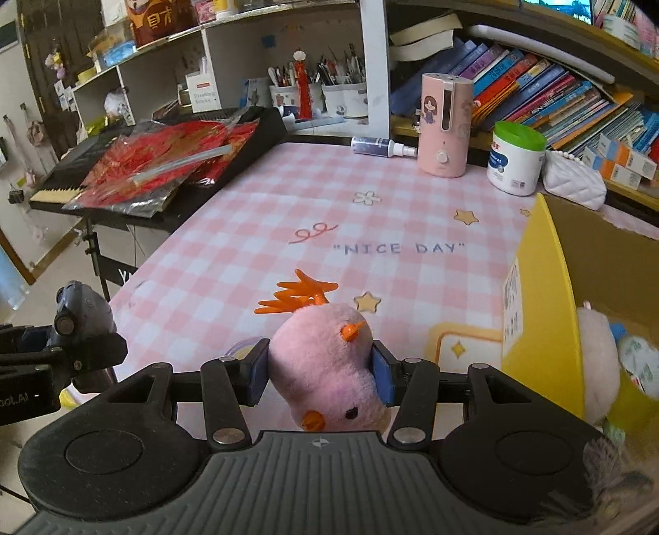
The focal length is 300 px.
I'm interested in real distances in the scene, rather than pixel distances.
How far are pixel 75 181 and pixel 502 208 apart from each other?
3.336ft

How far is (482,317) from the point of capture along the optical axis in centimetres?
26.6

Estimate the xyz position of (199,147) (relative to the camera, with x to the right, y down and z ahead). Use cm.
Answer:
(-21.4, -23.0, 49.9)

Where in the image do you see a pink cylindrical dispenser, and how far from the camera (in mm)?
[445,124], 391 mm

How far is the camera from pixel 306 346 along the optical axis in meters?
0.114

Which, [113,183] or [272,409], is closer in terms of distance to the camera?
[272,409]

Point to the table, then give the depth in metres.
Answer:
[255, 231], 0.396 metres

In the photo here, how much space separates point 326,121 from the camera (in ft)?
2.207

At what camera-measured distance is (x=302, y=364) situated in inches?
4.39

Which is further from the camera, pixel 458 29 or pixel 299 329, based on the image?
pixel 458 29

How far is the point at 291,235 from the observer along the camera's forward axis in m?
0.381

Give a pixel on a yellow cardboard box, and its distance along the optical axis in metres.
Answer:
[540,296], 0.174 metres

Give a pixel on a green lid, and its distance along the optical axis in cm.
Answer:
(519,136), 35.5 cm

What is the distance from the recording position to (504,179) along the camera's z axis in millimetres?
400

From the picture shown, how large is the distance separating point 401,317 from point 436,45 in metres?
0.476

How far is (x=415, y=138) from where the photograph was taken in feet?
1.746

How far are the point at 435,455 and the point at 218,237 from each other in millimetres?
387

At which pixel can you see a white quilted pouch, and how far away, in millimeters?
[575,185], 360 millimeters

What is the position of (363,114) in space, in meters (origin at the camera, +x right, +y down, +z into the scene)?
(0.111, -0.385, 0.670)

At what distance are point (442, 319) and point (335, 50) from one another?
0.750 meters

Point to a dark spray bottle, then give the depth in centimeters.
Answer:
(379, 147), 50.7 centimeters

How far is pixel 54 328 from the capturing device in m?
0.117

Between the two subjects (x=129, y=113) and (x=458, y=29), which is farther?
(x=129, y=113)
